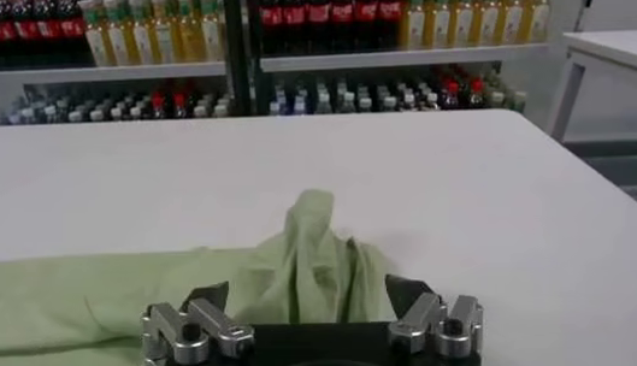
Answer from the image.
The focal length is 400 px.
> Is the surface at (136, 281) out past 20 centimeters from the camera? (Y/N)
Y
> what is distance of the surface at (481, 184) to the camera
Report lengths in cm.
41.3 centimeters
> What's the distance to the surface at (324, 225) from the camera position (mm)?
272 millimeters
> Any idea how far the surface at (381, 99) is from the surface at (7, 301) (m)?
1.211 meters
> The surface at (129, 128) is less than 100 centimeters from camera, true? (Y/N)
Y
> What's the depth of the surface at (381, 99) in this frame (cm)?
134.9 centimeters
